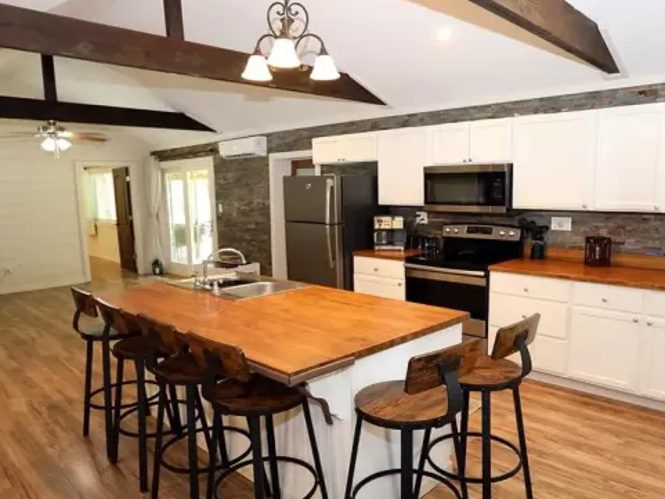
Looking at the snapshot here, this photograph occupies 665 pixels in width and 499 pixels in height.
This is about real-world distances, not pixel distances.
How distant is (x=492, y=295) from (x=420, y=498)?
1803 millimetres

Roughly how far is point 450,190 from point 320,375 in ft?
9.33

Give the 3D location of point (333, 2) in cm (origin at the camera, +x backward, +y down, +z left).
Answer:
(-344, -174, -2)

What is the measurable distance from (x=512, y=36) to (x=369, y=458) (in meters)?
2.91

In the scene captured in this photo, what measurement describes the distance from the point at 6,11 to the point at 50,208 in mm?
5954

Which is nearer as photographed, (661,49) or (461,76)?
(661,49)

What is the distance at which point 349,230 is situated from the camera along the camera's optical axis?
15.9 ft

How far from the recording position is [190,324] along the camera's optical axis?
7.91 ft

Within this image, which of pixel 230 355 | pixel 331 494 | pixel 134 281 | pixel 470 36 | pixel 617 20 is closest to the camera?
pixel 230 355

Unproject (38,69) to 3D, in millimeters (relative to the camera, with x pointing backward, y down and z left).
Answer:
(-6788, -2383, 3888)

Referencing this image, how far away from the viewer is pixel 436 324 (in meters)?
2.27

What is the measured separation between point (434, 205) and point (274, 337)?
103 inches

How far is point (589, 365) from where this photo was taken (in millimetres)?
3240

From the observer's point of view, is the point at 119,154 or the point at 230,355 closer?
the point at 230,355

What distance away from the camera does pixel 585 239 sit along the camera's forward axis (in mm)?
3639

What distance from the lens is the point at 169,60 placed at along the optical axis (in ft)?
11.4

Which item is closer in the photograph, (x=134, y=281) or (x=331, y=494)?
(x=331, y=494)

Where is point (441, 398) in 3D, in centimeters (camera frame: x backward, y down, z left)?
(-188, 59, -43)

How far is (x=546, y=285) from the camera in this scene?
338cm

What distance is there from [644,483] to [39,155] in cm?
884

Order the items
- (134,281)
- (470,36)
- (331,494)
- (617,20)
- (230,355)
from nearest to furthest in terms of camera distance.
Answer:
1. (230,355)
2. (331,494)
3. (617,20)
4. (470,36)
5. (134,281)

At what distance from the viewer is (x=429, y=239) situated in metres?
4.66

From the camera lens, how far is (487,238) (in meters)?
4.10
